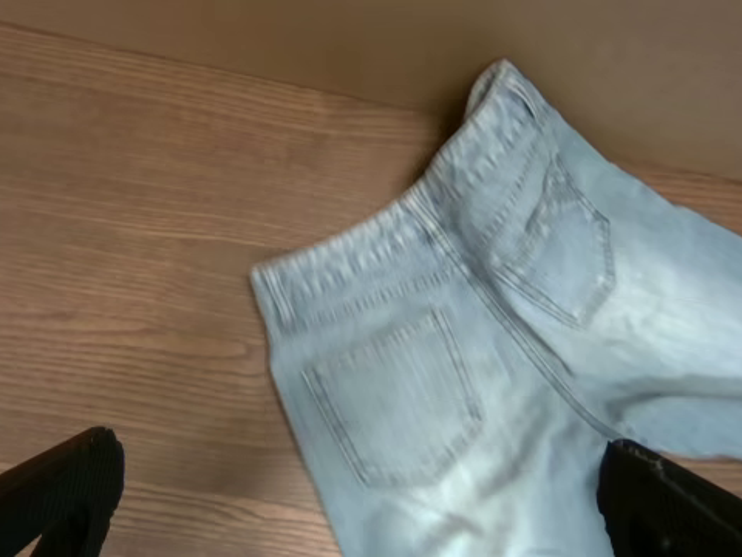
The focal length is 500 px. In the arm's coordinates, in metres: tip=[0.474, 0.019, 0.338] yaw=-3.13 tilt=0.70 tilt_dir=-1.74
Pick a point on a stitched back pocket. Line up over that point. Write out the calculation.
Stitched back pocket: pixel (396, 399)
Going straight down, the gripper lands at: (304, 410)
Error right in the image ≈ 0.079 m
Error up in the image ≈ 0.009 m
Image right, in the arm's axes = (cos(yaw), sin(yaw)) = (cos(-3.13), sin(-3.13)) = (-1.000, -0.012)
Image up, in the arm's axes = (-sin(yaw), cos(yaw)) = (0.012, -1.000)
Move = error right * image right + error up * image up = 0.079 * (-1.000, -0.012) + 0.009 * (0.012, -1.000) = (-0.079, -0.010) m
New position = tip + move = (0.474, 0.019) + (-0.079, -0.010) = (0.395, 0.009) m
Distance to move = sqrt((-0.079)^2 + (-0.010)^2) = 0.080 m
Lined up to begin with (within 0.02 m)? 0.080 >= 0.02, so no
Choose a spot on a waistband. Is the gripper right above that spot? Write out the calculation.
Waistband: pixel (430, 201)
Going straight down, the gripper lands at: (304, 410)
Error right in the image ≈ 0.113 m
Error up in the image ≈ 0.194 m
Image right, in the arm's axes = (cos(yaw), sin(yaw)) = (cos(-3.13), sin(-3.13)) = (-1.000, -0.012)
Image up, in the arm's axes = (-sin(yaw), cos(yaw)) = (0.012, -1.000)
Move = error right * image right + error up * image up = 0.113 * (-1.000, -0.012) + 0.194 * (0.012, -1.000) = (-0.111, -0.195) m
New position = tip + move = (0.474, 0.019) + (-0.111, -0.195) = (0.363, -0.176) m
Distance to move = sqrt((-0.111)^2 + (-0.195)^2) = 0.224 m
Lined up (within 0.02 m)? 0.224 >= 0.02, so no
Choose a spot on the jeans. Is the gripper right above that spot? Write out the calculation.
Jeans: pixel (537, 317)
Going straight down, the gripper lands at: (304, 410)
Error right in the image ≈ 0.214 m
Error up in the image ≈ 0.085 m
Image right, in the arm's axes = (cos(yaw), sin(yaw)) = (cos(-3.13), sin(-3.13)) = (-1.000, -0.012)
Image up, in the arm's axes = (-sin(yaw), cos(yaw)) = (0.012, -1.000)
Move = error right * image right + error up * image up = 0.214 * (-1.000, -0.012) + 0.085 * (0.012, -1.000) = (-0.213, -0.088) m
New position = tip + move = (0.474, 0.019) + (-0.213, -0.088) = (0.261, -0.069) m
Distance to move = sqrt((-0.213)^2 + (-0.088)^2) = 0.230 m
Lined up (within 0.02 m)? 0.230 >= 0.02, so no
